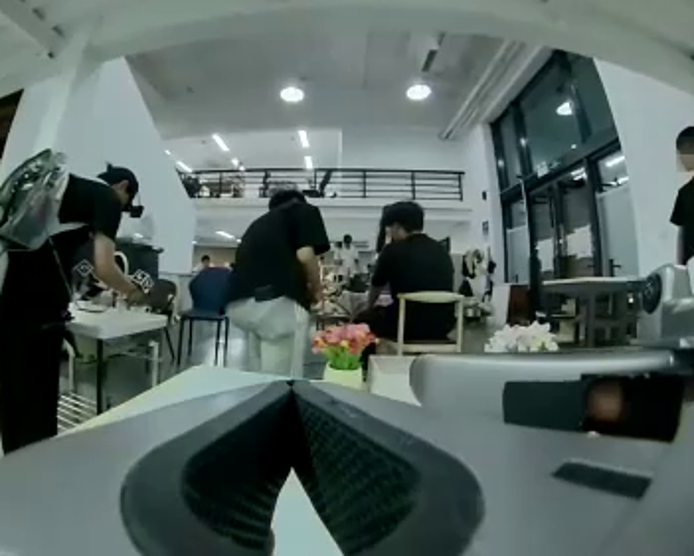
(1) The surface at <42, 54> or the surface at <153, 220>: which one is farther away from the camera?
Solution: Of the surface at <42, 54> and the surface at <153, 220>, the one sitting further away is the surface at <153, 220>.
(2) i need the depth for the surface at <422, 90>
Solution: From where the picture was taken, the surface at <422, 90> is about 5.76m away.
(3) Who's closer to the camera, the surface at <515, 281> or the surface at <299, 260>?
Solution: Of the surface at <515, 281> and the surface at <299, 260>, the one in front from the camera's view is the surface at <299, 260>.
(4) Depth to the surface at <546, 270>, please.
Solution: From the viewpoint of this photo, the surface at <546, 270> is 4.86m away.
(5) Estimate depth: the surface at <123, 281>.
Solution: The distance between the lens and the surface at <123, 281> is 1.01m.
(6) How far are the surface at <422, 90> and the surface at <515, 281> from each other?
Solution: Between the surface at <422, 90> and the surface at <515, 281>, the distance is 4.41m.
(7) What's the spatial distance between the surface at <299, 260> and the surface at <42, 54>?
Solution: The surface at <42, 54> lies at a distance from the surface at <299, 260> of about 2.60m.
